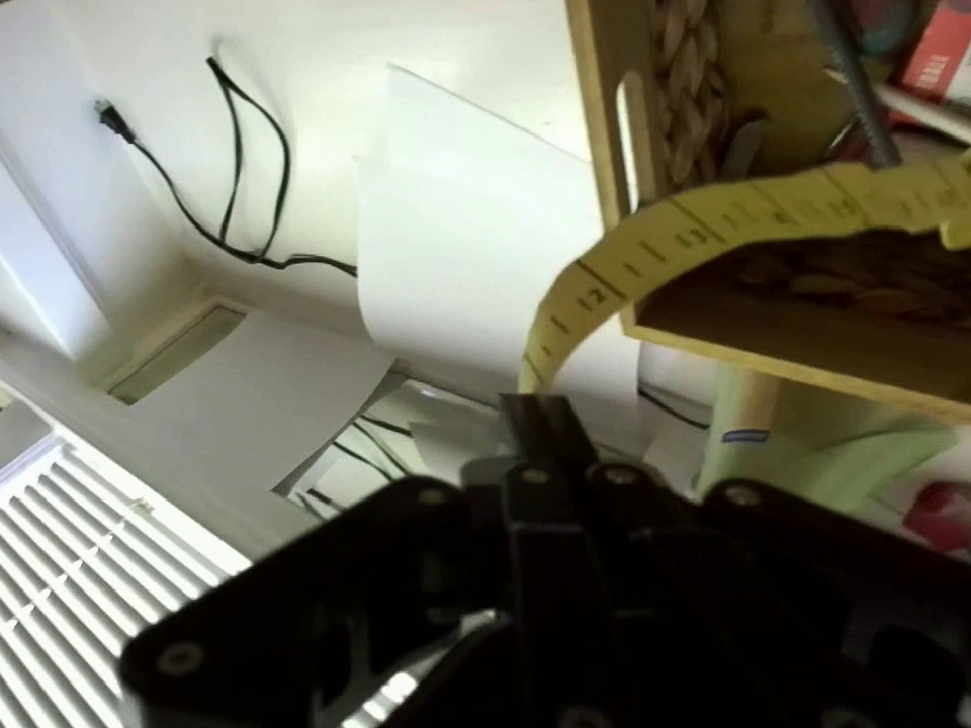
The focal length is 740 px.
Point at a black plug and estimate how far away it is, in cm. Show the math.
Pixel: (110, 117)
Edges: (96, 101), (130, 143)
Apparent size = sqrt((130 - 96)**2 + (143 - 101)**2) = 54 px
True size ~ 6.3 cm
Distance = focal length * true size / apparent size = 740 * 6.3 / 54 = 86.3 cm
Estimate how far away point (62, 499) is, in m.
0.826
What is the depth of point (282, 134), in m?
0.696
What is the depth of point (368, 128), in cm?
61.0
